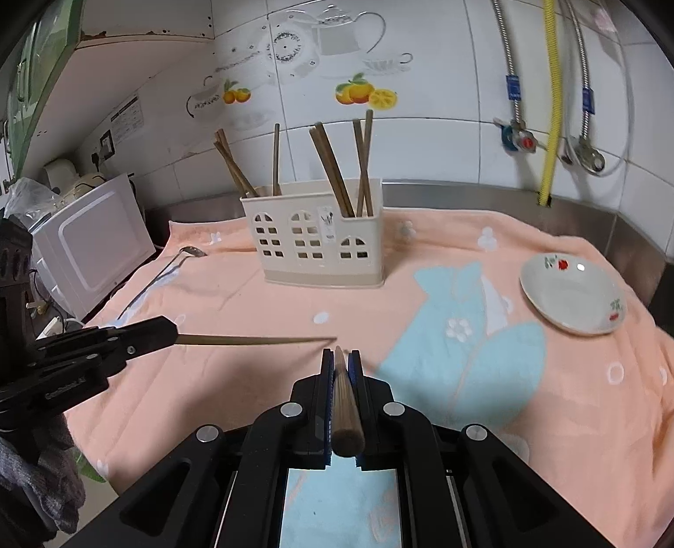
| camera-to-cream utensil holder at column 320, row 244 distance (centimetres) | 36 |
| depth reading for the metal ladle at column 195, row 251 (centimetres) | 52 |
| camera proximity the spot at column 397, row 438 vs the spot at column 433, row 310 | spot at column 397, row 438 |
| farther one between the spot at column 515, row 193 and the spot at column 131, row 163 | spot at column 131, row 163 |
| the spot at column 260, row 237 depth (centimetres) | 39 |
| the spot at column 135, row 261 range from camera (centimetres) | 55 |
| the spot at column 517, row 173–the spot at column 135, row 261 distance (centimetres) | 85 |
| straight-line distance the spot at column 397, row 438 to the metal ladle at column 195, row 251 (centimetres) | 56 |
